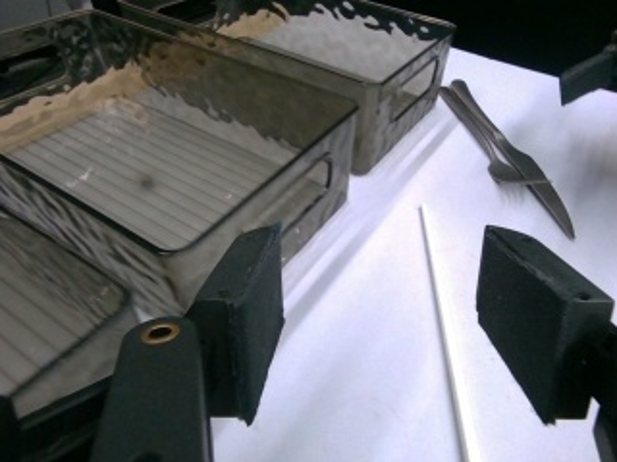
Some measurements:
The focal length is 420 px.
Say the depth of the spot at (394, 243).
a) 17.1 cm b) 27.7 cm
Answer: b
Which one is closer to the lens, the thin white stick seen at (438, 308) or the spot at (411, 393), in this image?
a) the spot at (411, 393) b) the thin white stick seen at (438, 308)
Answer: a
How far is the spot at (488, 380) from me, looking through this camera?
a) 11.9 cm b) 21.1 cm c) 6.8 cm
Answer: b
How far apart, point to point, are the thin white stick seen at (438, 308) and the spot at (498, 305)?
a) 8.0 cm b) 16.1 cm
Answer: b
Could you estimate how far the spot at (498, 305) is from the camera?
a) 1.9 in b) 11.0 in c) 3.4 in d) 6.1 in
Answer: c
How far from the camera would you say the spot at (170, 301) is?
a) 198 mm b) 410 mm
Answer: a
